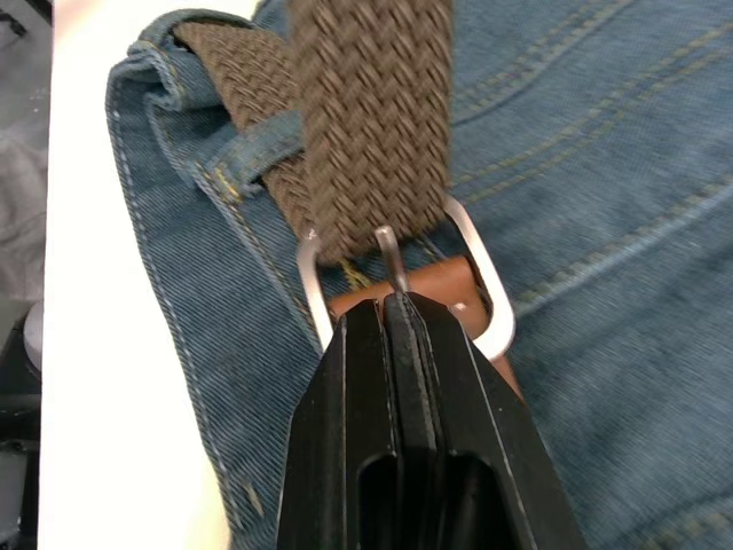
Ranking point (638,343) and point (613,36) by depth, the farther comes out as point (613,36).
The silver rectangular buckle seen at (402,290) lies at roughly 9.1 cm from the camera.
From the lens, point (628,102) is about 12.5 cm away.
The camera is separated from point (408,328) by 7.4 cm.
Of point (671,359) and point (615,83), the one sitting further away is point (615,83).
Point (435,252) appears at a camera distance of 10.7 cm.
